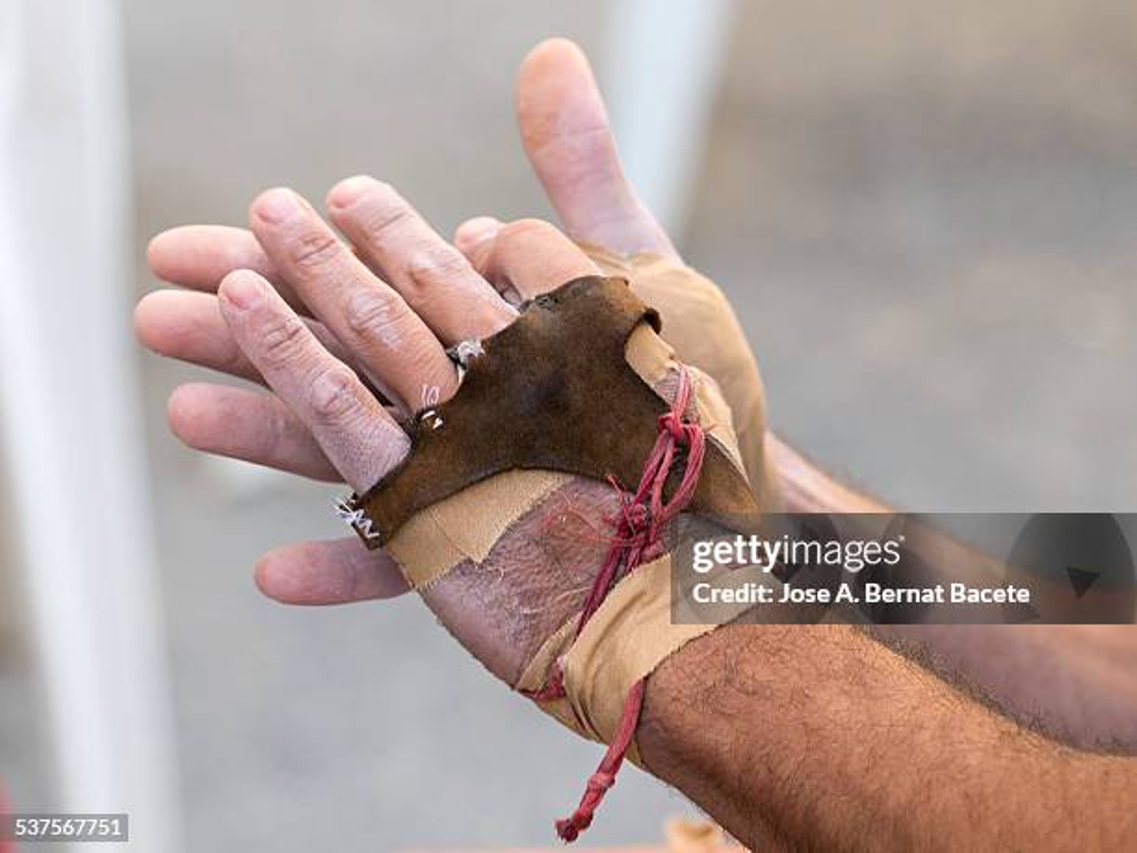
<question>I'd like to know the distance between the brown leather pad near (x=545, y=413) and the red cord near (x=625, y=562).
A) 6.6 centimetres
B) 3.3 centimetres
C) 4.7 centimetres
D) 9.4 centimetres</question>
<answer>C</answer>
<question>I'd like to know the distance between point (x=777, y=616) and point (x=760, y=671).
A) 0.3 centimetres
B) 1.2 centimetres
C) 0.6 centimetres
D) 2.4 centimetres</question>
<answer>D</answer>
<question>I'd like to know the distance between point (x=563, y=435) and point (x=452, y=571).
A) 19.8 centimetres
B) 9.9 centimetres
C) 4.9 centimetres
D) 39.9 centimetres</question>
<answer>C</answer>
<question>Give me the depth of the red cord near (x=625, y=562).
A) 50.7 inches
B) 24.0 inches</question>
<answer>B</answer>
